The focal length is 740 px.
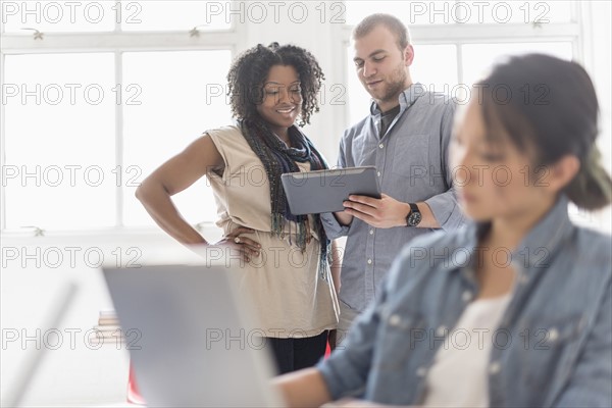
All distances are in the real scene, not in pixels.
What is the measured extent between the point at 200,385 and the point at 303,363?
127 cm

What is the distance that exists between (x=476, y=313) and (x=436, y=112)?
123 centimetres

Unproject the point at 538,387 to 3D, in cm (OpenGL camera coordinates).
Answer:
(31, -25, -100)

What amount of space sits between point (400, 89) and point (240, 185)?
22.9 inches

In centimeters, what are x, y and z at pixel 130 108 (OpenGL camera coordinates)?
(-82, 44, -345)

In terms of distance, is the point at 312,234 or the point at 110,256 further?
the point at 110,256

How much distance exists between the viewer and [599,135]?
3.53 ft

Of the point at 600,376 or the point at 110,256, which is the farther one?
the point at 110,256

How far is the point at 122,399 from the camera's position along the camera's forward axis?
3.30 m

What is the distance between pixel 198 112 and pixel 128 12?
1.82 feet

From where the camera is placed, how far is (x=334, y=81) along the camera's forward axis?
10.8 feet

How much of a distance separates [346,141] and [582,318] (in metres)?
1.50

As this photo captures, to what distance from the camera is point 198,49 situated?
343cm

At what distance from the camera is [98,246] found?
11.0ft

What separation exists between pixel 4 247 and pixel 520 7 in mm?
2590

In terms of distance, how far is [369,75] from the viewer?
7.45 ft

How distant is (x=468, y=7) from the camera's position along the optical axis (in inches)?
134

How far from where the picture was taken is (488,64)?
3.58 feet

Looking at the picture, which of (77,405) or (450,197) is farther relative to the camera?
(77,405)

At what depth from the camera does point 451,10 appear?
341 centimetres

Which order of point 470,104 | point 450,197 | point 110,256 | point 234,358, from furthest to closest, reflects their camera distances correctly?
point 110,256
point 450,197
point 470,104
point 234,358

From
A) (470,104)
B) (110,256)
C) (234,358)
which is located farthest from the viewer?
(110,256)

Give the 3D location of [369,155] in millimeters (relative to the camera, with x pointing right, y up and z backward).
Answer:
(197, 150, -2291)
